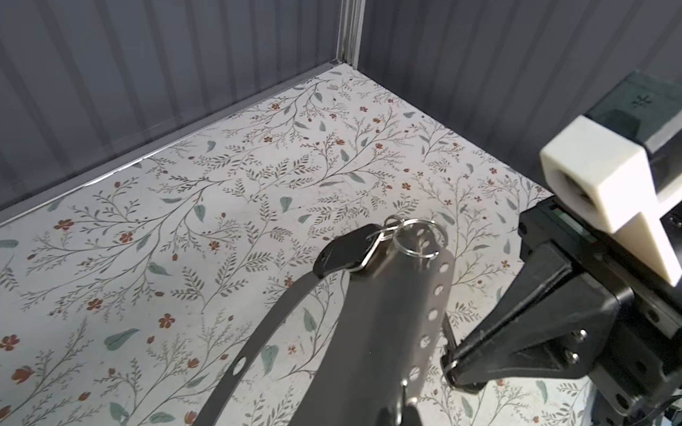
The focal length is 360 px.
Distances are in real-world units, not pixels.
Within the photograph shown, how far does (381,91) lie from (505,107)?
27.1cm

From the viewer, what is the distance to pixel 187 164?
1.998 feet

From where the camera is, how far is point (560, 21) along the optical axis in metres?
0.562

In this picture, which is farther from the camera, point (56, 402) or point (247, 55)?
point (247, 55)

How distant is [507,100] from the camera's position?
69.0 centimetres

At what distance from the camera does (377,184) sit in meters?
0.627

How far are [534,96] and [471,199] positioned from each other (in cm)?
23.1

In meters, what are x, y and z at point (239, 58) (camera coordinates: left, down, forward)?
(0.177, -0.263, 0.699)

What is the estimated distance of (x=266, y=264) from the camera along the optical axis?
51.0 cm

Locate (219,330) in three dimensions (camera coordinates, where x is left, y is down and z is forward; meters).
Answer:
(0.139, 0.131, 0.449)

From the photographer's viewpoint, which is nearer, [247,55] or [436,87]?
[247,55]

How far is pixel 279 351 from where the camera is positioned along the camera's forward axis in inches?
17.22

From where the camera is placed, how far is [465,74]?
727 mm

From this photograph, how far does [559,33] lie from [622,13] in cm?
9.2

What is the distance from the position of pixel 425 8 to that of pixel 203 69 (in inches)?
17.20

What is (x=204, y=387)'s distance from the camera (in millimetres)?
409

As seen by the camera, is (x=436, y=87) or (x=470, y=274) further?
(x=436, y=87)
